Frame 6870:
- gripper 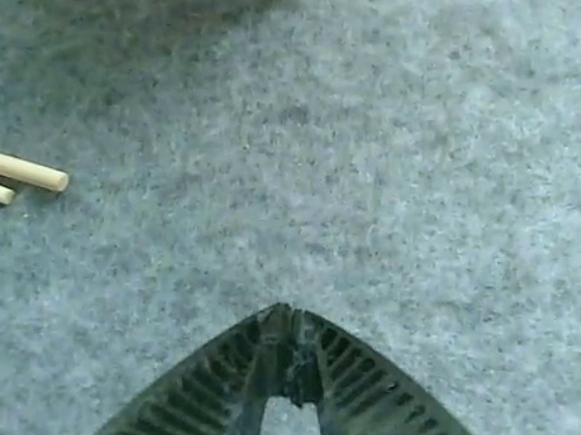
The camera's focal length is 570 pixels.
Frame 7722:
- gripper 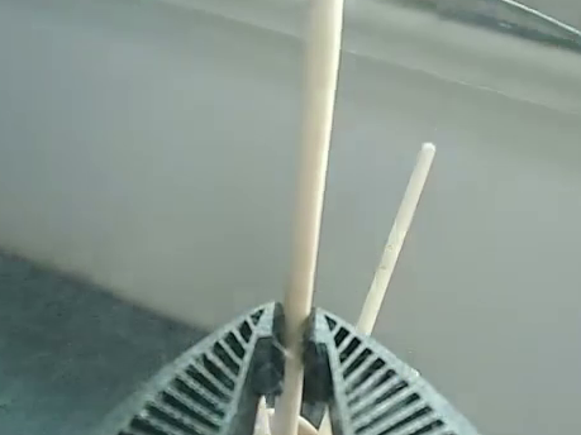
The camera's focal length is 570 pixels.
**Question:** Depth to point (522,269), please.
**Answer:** Approx. 33.4 cm.

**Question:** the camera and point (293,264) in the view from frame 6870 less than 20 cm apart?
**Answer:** Yep.

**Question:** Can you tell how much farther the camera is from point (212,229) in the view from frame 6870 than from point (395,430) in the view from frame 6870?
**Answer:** Approx. 7.1 cm.

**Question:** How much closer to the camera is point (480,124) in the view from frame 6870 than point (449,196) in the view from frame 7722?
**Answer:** 16.2 cm.

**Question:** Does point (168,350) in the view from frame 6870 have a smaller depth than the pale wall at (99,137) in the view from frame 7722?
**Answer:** Yep.

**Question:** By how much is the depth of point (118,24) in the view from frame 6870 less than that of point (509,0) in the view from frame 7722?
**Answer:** 7.4 cm.

